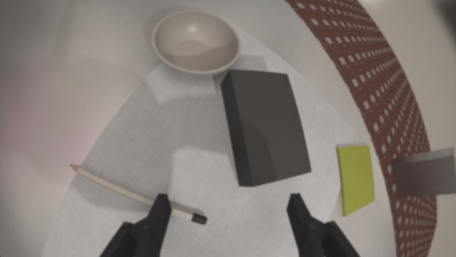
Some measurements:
Operator: In this image, is the tile @ (355, 177) less than 400 mm from the tips of the fingers?
Robot: yes
Operator: Fingertips to the bowl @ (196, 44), what's the distance? [millimetres] A rough figure will do.
Robot: about 173 mm
Operator: Tell me whether the box @ (263, 127) is left or right of the end effector.
Robot: right
Operator: How much distance separates the camera from the spot at pixel (38, 149)? [millimetres] A rough figure will do.
Robot: about 114 mm
